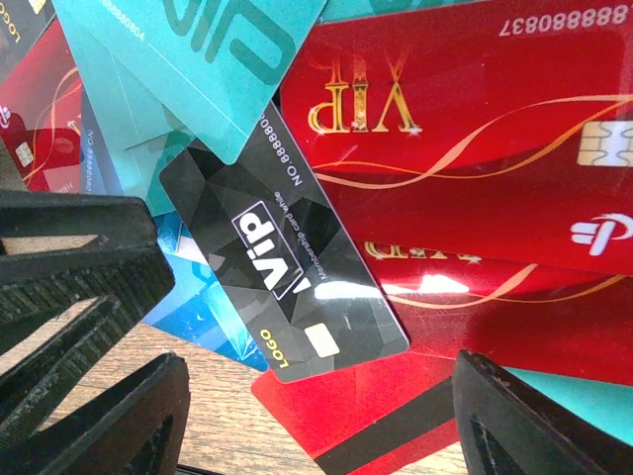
<question>Of the black faceted VIP card @ [287, 266] and the glossy red VIP card @ [464, 129], how many sit further left in the photo than the glossy red VIP card @ [464, 129]: one or none?</question>
<answer>One.</answer>
<question>If this photo were rotated a quarter turn counterclockwise, would the black faceted VIP card @ [287, 266] end up above or below the glossy red VIP card @ [464, 129]?</question>
<answer>Below.</answer>
